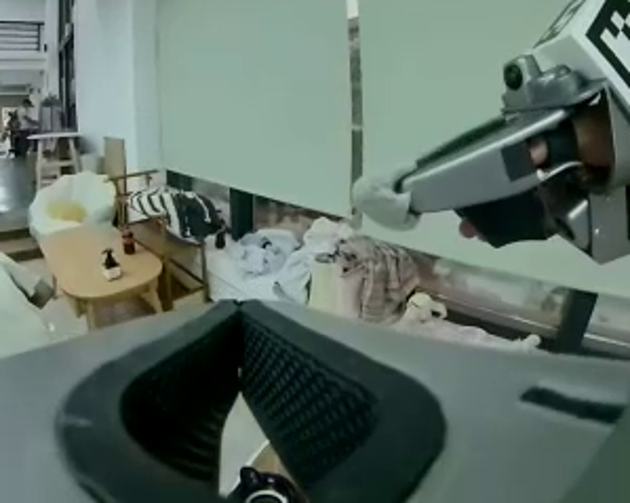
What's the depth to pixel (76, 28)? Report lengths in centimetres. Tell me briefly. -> Roughly 261 centimetres.
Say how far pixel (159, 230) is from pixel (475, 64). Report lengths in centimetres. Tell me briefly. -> 186 centimetres
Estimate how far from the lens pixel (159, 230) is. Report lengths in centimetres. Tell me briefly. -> 187 centimetres.
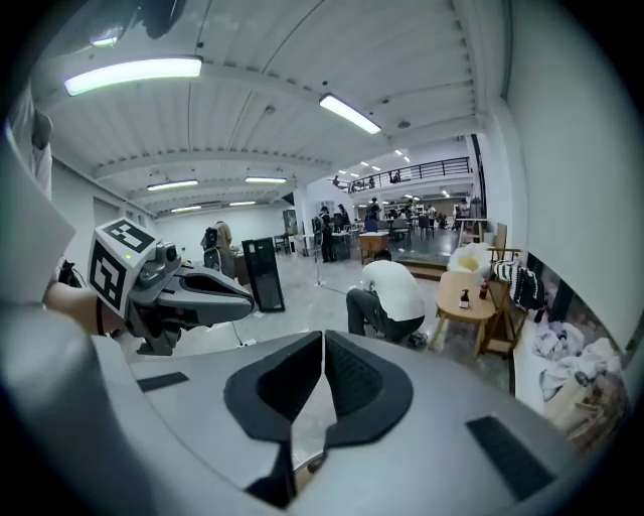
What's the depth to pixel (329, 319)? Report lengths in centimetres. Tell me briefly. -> Roughly 180 centimetres.
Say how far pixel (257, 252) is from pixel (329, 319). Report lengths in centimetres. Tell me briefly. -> 129 centimetres
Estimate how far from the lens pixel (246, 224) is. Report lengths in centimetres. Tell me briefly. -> 500 centimetres.
